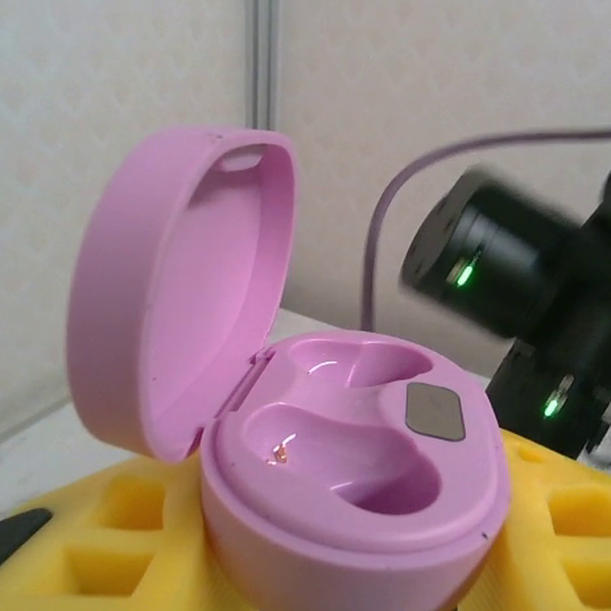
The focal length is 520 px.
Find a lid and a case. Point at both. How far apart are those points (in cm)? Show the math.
Lid: pixel (180, 272), depth ≈ 7.3 cm
Case: pixel (356, 490), depth ≈ 6.6 cm
Difference in the image plane ≈ 3.8 cm
Depth difference = 7.3 - 6.6 = 0.7 cm
Total distance = sqrt(difference in the image plane^2 + depth difference^2) = sqrt(3.8^2 + 0.7^2) = 3.9 cm
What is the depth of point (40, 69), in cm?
48.9
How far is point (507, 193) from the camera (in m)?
0.226
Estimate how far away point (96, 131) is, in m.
0.565
